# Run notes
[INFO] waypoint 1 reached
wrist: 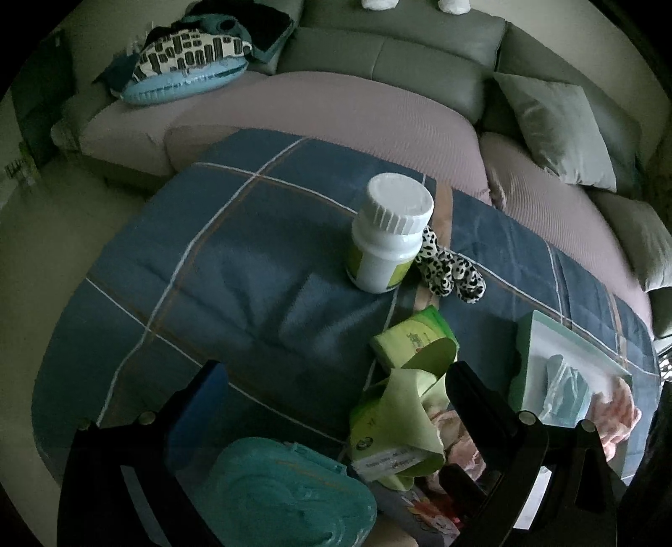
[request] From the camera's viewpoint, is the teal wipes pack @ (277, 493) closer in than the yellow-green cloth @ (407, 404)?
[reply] Yes
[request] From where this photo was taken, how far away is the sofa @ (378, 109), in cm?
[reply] Approx. 47.8cm
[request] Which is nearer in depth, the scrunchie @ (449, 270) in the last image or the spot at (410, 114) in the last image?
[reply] The scrunchie @ (449, 270) in the last image
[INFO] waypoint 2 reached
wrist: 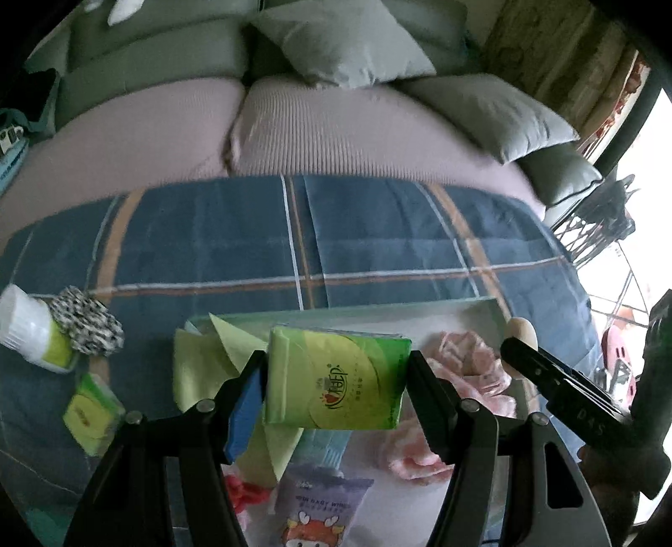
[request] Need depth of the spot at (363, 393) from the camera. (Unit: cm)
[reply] Approx. 10.3cm
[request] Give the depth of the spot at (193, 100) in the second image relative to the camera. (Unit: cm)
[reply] Approx. 40.1cm
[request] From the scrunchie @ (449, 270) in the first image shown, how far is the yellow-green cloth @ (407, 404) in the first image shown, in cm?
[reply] Approx. 13.0cm
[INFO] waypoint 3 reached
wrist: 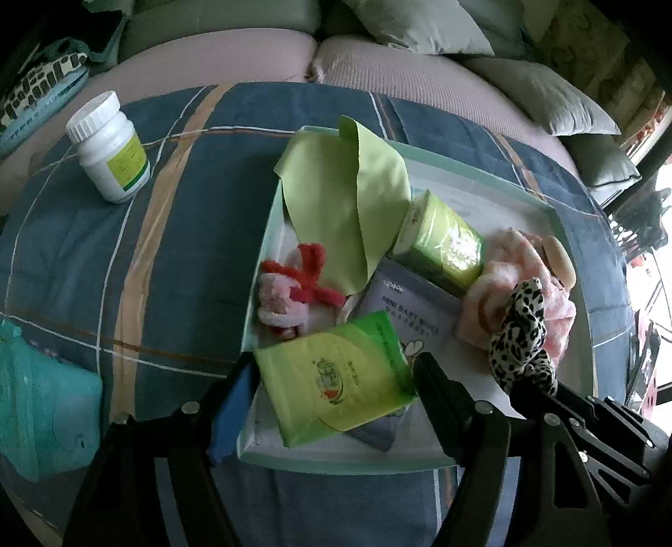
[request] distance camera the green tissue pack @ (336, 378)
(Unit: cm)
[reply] Approx. 10.1cm
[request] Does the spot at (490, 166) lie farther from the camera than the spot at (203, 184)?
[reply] Yes
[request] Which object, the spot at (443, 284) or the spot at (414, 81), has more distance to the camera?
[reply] The spot at (414, 81)
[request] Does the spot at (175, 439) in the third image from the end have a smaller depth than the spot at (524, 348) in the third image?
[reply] Yes
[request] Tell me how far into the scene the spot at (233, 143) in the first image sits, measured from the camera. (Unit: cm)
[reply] Approx. 34.1cm
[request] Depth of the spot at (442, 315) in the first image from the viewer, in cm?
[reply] Approx. 22.8cm
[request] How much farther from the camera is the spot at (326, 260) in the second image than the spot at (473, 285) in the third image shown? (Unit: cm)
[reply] 10.2cm
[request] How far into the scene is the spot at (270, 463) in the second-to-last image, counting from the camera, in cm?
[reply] Approx. 14.8cm
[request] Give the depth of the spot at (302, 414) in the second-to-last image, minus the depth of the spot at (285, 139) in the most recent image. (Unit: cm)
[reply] -10.9cm
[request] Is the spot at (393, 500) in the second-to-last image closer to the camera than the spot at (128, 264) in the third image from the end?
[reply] Yes
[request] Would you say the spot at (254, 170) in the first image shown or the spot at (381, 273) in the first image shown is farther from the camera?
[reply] The spot at (254, 170) in the first image shown
